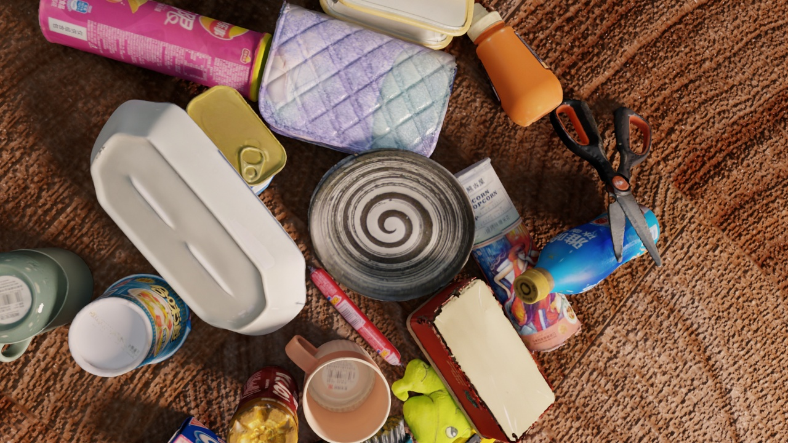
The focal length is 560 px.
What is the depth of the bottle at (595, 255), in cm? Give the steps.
Opposite edges: (514, 287), (659, 225)
Physical size across the view ≈ 16.6 cm
Size in the image = √((659 - 514)² + (287 - 225)²) = 158 px
Distance = focal length · physical size / size in the image = 560 · 16.6 / 158 = 58.8 cm
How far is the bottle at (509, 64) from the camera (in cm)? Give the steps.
Opposite edges: (474, 3), (553, 109)
Physical size across the view ≈ 15.0 cm
Size in the image = √((553 - 474)² + (109 - 3)²) = 132 px
Distance = focal length · physical size / size in the image = 560 · 15.0 / 132 = 63.6 cm
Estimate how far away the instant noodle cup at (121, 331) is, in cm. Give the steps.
Opposite edges: (82, 368), (176, 292)
Physical size across the view ≈ 11.7 cm
Size in the image = √((176 - 82)² + (368 - 292)²) = 121 px
Distance = focal length · physical size / size in the image = 560 · 11.7 / 121 = 54.1 cm
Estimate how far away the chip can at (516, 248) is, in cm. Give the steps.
Opposite edges: (461, 170), (559, 347)
Physical size across the view ≈ 22.5 cm
Size in the image = √((559 - 461)² + (347 - 170)²) = 202 px
Distance = focal length · physical size / size in the image = 560 · 22.5 / 202 = 62.4 cm
